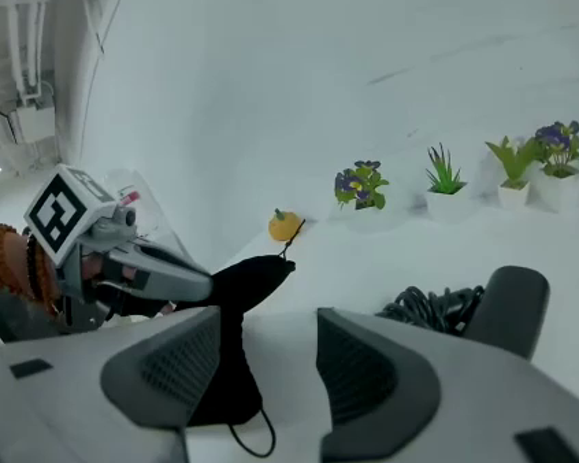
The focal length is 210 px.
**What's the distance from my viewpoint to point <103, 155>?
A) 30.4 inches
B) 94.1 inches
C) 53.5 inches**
C) 53.5 inches

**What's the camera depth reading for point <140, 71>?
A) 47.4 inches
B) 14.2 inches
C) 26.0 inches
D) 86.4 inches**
C) 26.0 inches

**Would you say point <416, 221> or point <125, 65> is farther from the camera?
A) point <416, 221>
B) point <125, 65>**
B) point <125, 65>

